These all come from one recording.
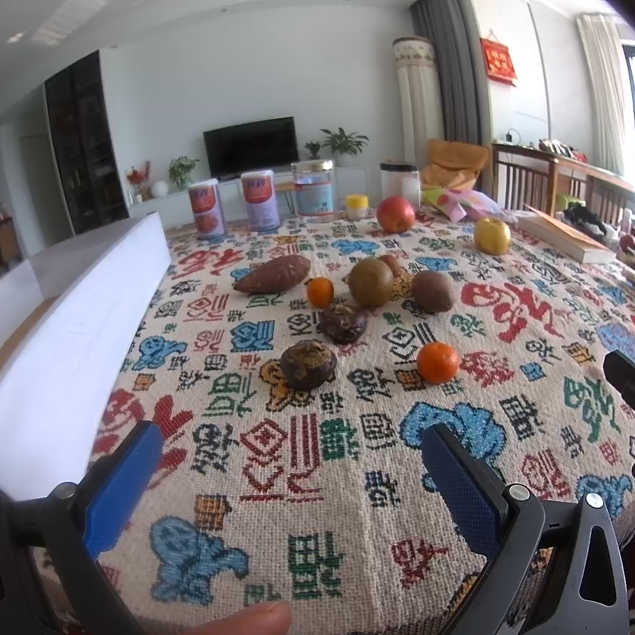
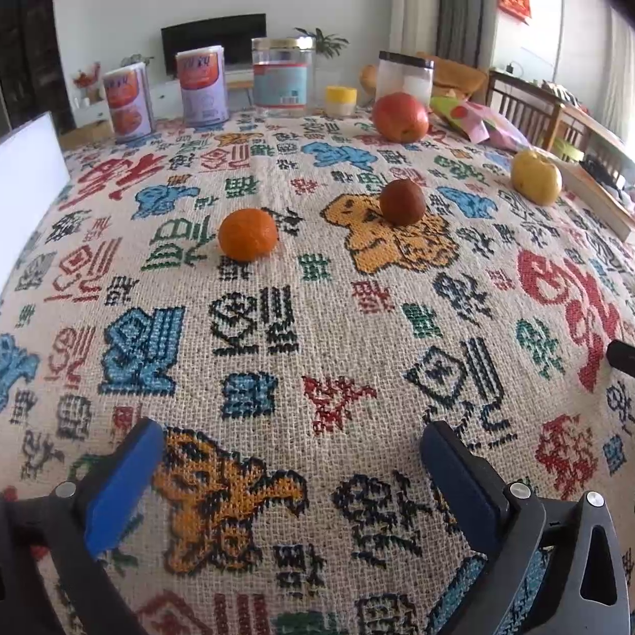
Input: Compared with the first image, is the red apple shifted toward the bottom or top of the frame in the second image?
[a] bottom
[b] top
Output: b
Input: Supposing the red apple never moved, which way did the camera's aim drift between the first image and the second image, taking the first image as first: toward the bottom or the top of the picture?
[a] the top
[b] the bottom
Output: b
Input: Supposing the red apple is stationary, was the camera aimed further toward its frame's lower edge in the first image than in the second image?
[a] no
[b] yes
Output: a
